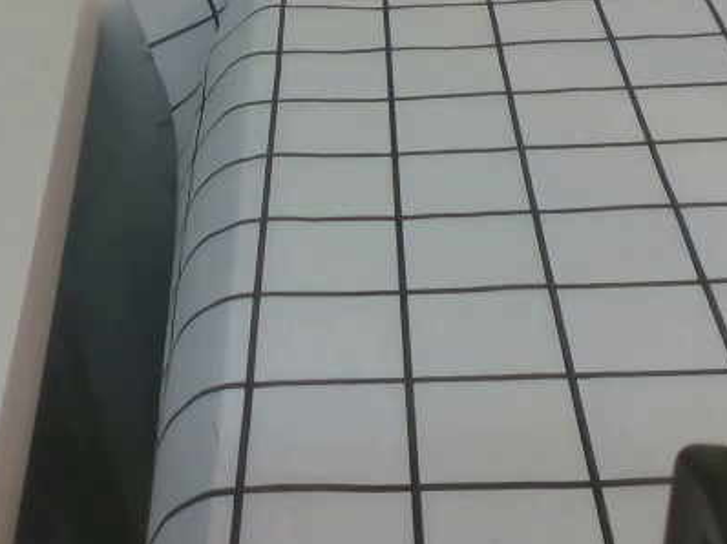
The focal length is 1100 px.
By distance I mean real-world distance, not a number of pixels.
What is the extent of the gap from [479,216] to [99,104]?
30.7cm

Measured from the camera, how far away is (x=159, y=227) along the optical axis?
68.6 cm

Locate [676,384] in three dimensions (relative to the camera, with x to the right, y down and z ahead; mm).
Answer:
(95, 34, 343)

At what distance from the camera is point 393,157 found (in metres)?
0.445

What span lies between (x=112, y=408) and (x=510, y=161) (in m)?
0.438

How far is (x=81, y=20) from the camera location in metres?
0.556

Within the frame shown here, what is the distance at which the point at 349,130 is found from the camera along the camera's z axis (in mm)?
462

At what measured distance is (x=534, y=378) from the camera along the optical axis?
0.347 metres

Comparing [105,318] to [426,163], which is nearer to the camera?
[426,163]

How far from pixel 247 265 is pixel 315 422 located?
0.081 meters

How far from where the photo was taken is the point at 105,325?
0.730m

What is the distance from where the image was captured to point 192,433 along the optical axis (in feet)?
1.117

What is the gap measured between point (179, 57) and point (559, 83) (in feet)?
0.734

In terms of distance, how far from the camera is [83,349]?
0.740 meters

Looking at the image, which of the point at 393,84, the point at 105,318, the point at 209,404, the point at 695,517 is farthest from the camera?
the point at 105,318

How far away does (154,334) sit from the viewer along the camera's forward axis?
2.415ft

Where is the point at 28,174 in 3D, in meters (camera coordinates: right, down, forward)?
(-0.138, -0.040, 0.449)

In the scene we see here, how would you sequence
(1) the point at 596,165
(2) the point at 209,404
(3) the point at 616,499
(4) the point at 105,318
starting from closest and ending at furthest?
(3) the point at 616,499 < (2) the point at 209,404 < (1) the point at 596,165 < (4) the point at 105,318

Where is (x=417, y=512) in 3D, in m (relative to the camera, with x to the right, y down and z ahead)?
(0.015, 0.067, 0.310)

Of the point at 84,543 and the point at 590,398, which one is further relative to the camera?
the point at 84,543

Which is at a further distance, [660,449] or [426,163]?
[426,163]

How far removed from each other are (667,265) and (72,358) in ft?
1.557

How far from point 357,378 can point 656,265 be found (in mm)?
115
